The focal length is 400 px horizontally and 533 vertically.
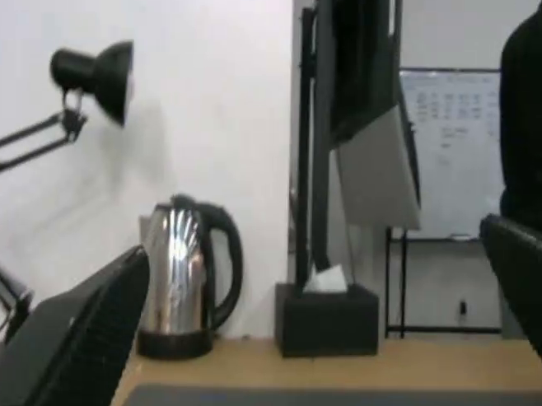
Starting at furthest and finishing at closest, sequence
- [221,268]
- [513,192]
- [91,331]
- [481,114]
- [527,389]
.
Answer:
1. [481,114]
2. [513,192]
3. [221,268]
4. [527,389]
5. [91,331]

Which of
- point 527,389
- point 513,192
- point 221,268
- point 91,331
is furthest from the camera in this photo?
point 513,192

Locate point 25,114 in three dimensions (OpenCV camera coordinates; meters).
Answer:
(-0.520, -0.141, 0.852)

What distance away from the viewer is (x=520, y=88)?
1.216 m

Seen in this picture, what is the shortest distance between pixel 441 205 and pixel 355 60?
6.666 feet

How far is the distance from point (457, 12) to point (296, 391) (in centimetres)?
284.0

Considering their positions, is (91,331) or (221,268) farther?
(221,268)

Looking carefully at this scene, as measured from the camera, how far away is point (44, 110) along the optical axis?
0.855m

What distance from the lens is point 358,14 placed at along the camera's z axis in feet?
3.130

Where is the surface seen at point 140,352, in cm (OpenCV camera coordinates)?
(-24.3, 20.9, 74.6)

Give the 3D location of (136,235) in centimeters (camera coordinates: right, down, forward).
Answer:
(-29.1, 5.3, 86.9)

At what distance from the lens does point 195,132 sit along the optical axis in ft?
2.845

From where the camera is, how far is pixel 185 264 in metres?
0.743

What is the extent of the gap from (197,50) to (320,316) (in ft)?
1.612

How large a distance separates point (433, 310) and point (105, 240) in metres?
2.614

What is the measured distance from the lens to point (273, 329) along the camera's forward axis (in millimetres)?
883

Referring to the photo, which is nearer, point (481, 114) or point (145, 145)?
point (145, 145)

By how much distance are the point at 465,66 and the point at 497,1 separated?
16.11 inches

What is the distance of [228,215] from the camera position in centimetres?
81.3

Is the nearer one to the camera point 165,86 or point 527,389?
point 527,389

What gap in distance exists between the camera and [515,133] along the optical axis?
125.7 cm

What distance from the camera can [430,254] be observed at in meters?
2.897

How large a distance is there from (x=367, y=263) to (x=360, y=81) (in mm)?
2202
